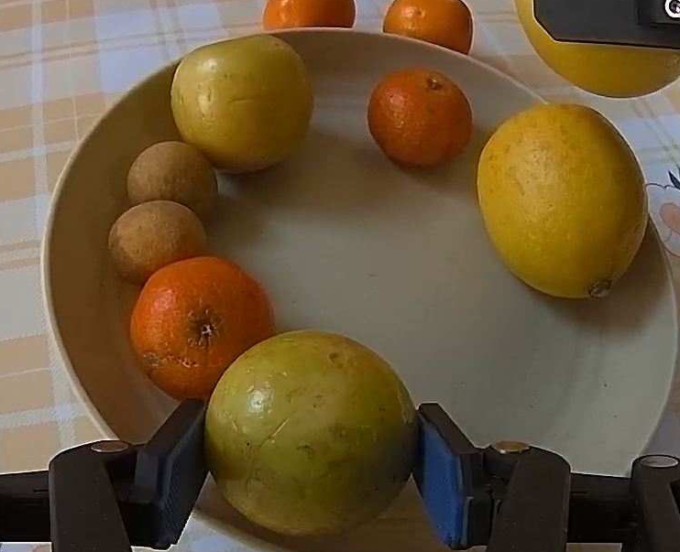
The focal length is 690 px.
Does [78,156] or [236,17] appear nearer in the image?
[78,156]

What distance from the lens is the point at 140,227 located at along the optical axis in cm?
17.9

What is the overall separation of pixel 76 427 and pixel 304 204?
3.94 inches

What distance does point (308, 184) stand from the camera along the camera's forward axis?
22.6cm

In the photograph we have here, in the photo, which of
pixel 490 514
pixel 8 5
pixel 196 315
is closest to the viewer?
pixel 490 514

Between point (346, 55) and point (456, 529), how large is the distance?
0.612ft

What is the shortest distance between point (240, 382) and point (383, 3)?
234mm

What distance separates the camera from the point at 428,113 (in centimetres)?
22.0

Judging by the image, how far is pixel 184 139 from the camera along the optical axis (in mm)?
204

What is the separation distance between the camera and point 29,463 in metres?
0.163

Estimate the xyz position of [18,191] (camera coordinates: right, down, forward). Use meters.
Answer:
(-0.107, -0.028, 0.211)

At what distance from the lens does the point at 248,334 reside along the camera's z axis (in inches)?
6.54

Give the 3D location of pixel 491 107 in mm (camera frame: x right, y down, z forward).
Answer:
(56, -61, 243)

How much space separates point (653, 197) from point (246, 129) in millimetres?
168

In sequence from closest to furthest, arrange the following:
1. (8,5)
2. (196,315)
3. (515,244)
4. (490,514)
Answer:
(490,514) < (196,315) < (515,244) < (8,5)

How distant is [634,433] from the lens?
0.173 meters

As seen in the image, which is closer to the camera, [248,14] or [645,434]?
[645,434]

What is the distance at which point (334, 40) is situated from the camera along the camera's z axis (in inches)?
9.48

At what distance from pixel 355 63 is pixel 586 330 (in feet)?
0.413

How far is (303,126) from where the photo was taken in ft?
0.683

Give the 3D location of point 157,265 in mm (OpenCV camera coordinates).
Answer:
(-49, -3, 180)

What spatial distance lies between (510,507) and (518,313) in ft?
0.431

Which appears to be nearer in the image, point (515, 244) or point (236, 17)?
point (515, 244)
